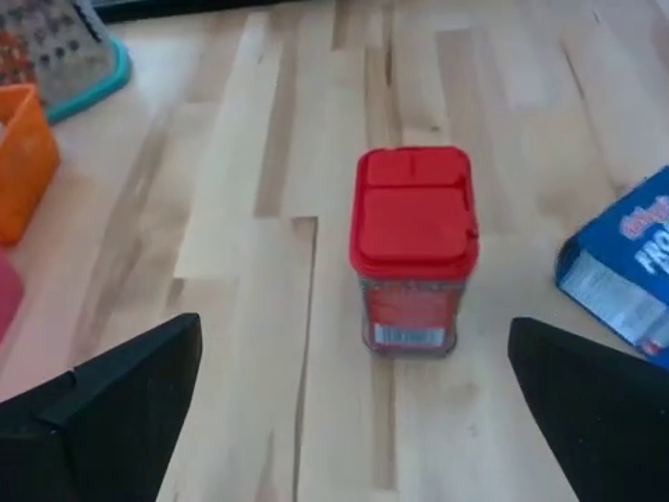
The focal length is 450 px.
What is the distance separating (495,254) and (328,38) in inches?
10.23

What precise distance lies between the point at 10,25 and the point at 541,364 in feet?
1.41

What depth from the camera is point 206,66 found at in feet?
1.32

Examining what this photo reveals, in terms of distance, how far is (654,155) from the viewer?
0.28m

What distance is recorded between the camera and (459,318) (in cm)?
23.5

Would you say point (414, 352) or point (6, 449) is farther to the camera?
point (414, 352)

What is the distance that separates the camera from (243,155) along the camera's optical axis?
1.070ft

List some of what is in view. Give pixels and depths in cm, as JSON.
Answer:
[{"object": "jar", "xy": [414, 251], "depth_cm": 16.4}]

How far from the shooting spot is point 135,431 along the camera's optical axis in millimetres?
75

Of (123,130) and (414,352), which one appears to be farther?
(123,130)

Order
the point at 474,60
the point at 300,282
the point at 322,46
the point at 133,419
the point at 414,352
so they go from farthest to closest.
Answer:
the point at 322,46 → the point at 474,60 → the point at 300,282 → the point at 414,352 → the point at 133,419

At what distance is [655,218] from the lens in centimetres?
21.2

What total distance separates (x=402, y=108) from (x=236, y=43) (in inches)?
7.23

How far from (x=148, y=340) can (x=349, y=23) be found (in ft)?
1.31

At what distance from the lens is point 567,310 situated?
231 mm

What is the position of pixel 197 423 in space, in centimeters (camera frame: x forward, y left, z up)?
(21.8, 6.8, -8.5)

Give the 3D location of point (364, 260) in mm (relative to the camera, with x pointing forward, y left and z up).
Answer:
(167, -11, -3)

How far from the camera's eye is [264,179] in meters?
0.31
